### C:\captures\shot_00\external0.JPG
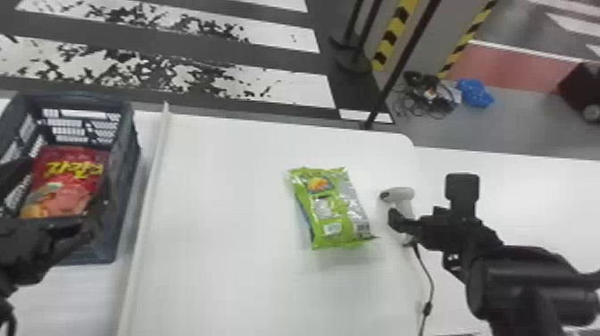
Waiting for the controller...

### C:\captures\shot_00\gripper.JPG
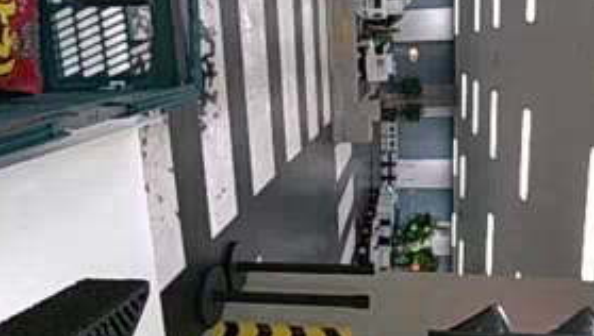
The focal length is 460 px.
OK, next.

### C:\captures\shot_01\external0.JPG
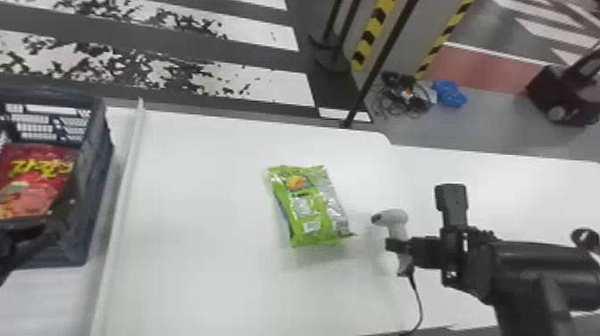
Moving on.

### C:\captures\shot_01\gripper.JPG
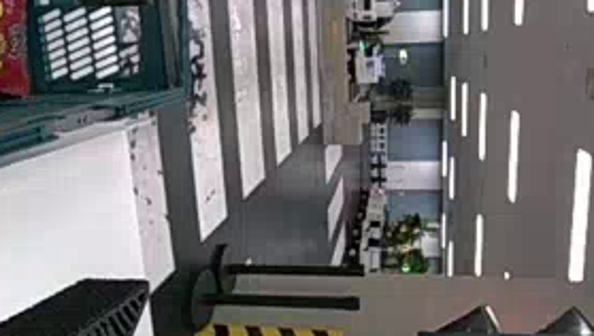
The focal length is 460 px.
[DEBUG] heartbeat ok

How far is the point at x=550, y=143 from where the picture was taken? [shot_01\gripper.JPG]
That's 4.62 metres.
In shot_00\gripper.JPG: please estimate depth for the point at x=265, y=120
Approximately 3.54 metres.
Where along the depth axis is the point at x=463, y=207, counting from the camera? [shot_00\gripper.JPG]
Roughly 11.44 metres.
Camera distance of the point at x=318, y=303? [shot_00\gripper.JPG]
It's about 2.42 metres away.
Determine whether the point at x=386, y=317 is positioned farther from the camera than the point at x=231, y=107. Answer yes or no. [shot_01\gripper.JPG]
no
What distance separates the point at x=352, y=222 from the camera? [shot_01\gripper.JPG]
The camera is 10.11 metres from the point at x=352, y=222.
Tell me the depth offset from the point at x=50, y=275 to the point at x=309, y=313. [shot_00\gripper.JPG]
2.21 metres more distance.
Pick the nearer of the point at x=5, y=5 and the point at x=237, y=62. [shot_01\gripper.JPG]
The point at x=5, y=5 is nearer.
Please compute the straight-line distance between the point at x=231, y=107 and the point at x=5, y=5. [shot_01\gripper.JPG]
Straight line: 2.70 metres.
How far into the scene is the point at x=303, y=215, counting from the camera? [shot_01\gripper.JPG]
Depth: 5.30 metres.
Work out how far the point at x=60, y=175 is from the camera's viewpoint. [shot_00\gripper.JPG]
I'd estimate 0.49 metres.
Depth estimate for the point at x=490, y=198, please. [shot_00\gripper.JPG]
8.32 metres or so.
